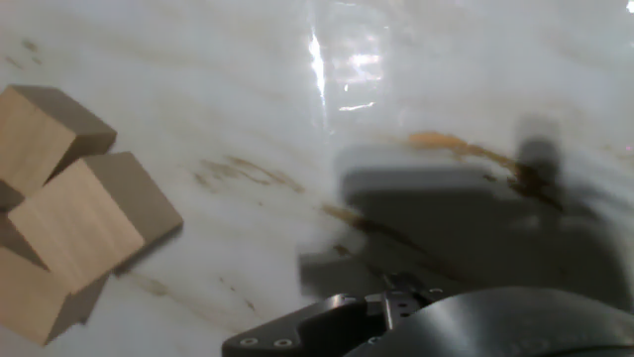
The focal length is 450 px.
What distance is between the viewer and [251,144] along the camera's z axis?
299 millimetres

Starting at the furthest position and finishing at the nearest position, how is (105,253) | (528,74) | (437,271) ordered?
(437,271) → (528,74) → (105,253)

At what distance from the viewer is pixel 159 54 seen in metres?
0.29

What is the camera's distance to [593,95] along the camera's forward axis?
281mm

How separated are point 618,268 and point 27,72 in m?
0.41

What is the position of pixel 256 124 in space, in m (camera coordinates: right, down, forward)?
(-0.045, -0.037, 0.297)

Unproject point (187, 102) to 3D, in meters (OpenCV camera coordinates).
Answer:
(-0.090, -0.052, 0.298)

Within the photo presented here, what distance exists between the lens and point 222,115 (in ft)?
0.98

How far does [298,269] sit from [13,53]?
24.2 centimetres

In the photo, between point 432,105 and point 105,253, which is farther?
point 432,105

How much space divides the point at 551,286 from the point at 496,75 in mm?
144

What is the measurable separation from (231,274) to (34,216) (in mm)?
124

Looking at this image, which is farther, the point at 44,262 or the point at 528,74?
the point at 528,74

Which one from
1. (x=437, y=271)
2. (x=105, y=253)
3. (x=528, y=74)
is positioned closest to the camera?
(x=105, y=253)

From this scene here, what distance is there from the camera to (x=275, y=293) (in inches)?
12.32

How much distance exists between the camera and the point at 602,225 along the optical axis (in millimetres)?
292

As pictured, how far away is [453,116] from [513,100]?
0.04 metres

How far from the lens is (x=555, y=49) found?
27.9 cm

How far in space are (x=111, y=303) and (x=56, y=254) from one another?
80 millimetres

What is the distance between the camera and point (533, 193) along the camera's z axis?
292 millimetres

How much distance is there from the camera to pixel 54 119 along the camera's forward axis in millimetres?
258

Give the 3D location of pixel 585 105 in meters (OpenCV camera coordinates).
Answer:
(0.165, -0.047, 0.282)

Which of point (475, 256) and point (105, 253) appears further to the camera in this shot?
point (475, 256)
